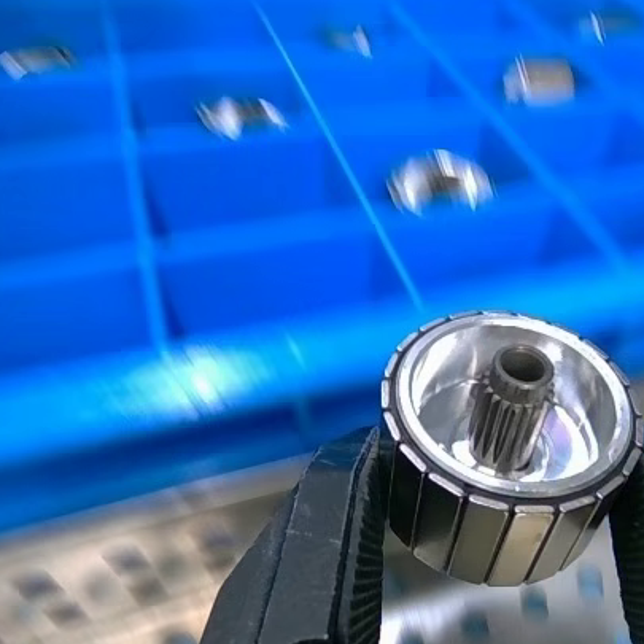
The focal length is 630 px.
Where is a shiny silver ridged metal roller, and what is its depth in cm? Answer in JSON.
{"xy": [512, 423], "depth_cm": 8.2}
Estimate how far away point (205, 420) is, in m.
0.12
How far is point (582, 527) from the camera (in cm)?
8.1
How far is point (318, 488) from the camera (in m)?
0.07
